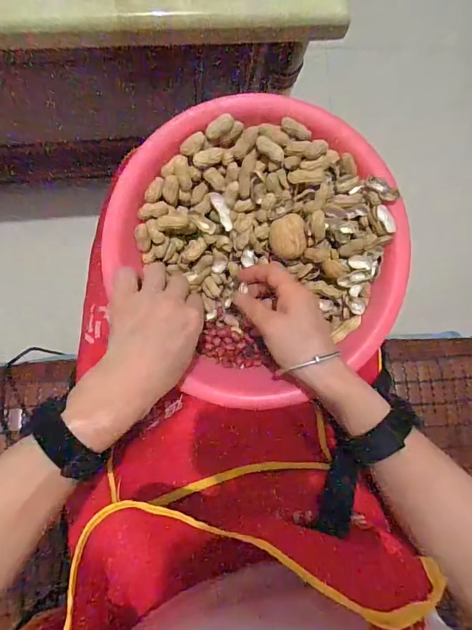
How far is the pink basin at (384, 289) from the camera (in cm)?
35.9
